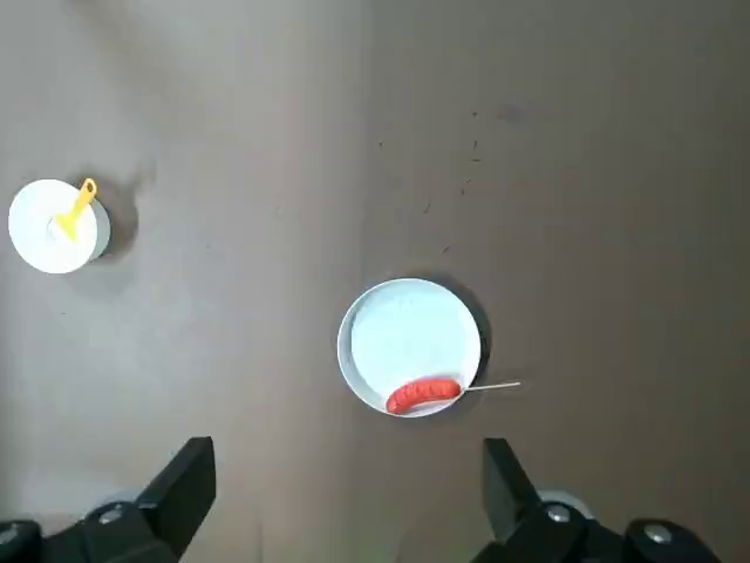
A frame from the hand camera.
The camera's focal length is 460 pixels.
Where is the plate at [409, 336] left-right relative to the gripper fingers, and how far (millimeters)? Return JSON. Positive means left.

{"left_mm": -50}

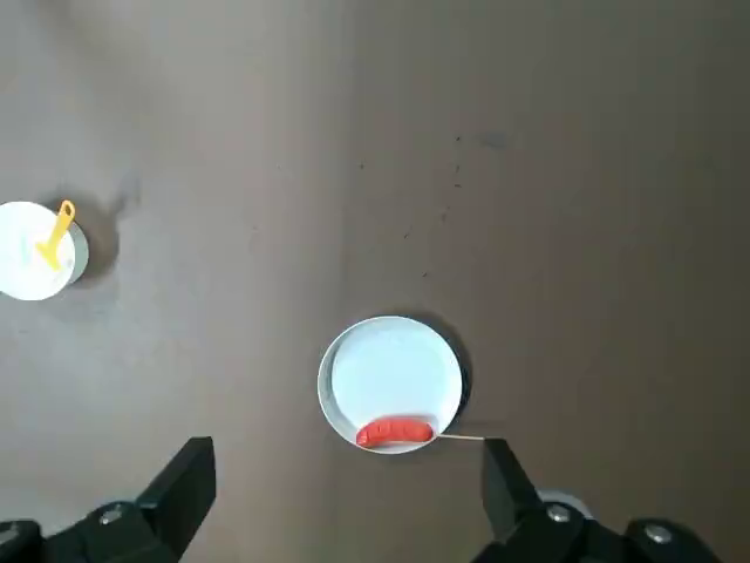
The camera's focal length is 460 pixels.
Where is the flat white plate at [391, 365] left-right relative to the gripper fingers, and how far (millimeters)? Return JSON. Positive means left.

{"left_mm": -27}

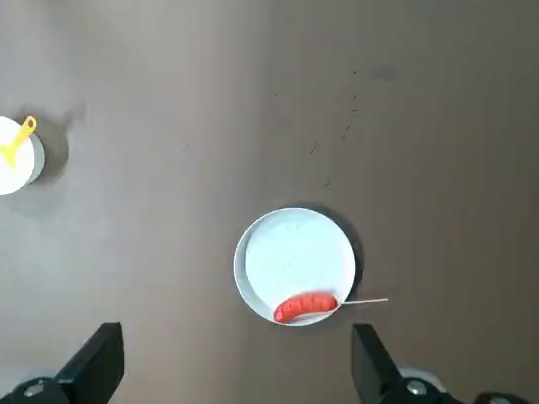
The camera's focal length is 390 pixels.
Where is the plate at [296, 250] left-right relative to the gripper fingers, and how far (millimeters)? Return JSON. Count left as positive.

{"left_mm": -61}

